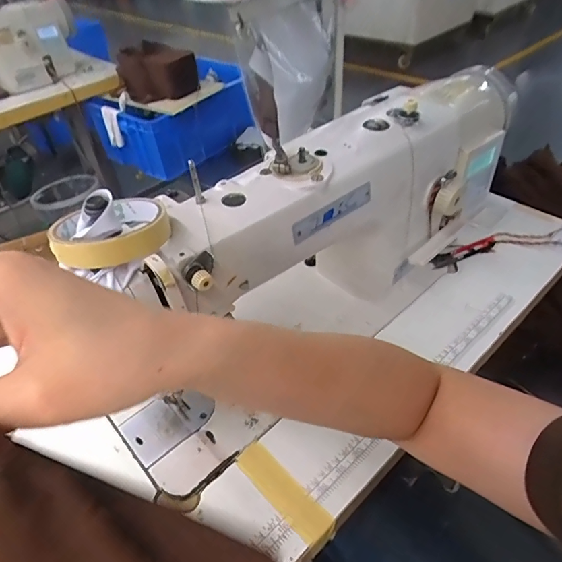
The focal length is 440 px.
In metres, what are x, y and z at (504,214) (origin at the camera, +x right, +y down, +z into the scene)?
(0.357, -0.106, 0.698)

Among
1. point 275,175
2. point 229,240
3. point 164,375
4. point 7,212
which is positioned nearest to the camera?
point 164,375

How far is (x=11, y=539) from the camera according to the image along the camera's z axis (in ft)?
0.453

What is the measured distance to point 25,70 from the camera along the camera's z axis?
4.820 ft

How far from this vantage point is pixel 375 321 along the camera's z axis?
58.2cm

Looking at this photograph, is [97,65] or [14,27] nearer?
[14,27]

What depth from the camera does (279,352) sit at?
23.7 cm

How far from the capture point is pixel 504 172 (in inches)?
31.44

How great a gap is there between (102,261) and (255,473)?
0.254 m

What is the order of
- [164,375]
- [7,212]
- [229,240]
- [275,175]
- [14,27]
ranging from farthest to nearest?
[7,212]
[14,27]
[275,175]
[229,240]
[164,375]

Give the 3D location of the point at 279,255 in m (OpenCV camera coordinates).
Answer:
(-0.001, -0.023, 0.405)

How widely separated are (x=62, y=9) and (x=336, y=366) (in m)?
1.706

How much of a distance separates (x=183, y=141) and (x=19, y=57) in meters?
0.604

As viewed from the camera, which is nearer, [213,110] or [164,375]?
[164,375]

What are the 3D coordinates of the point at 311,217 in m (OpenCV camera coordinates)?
(0.028, -0.059, 0.403)

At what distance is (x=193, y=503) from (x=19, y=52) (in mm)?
1599

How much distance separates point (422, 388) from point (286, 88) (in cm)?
54.0

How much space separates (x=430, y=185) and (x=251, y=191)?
0.238 metres

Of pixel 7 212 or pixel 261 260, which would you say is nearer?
pixel 261 260

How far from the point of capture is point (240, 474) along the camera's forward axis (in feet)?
1.391

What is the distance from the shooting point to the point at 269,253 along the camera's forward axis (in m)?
0.394

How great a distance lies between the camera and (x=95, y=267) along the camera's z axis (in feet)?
1.007

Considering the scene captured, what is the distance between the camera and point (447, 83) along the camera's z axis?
534 millimetres
